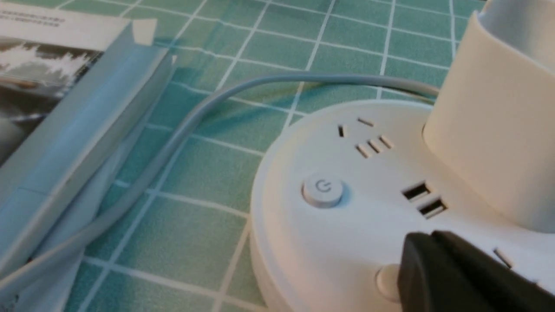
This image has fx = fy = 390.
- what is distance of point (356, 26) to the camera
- 0.29 metres
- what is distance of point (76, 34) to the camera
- 0.19 metres
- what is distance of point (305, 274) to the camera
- 0.13 metres
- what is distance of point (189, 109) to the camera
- 0.22 metres
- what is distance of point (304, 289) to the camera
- 0.13 metres
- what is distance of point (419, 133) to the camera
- 0.18 metres
